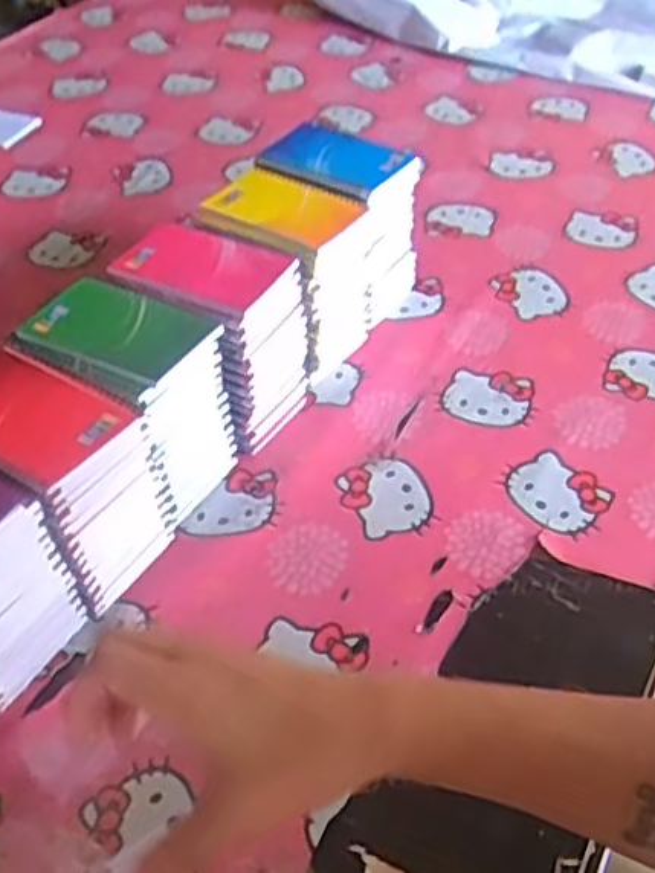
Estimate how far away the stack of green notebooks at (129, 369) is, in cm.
72.5
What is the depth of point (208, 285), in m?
0.730
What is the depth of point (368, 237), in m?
0.844
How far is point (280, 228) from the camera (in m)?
0.785
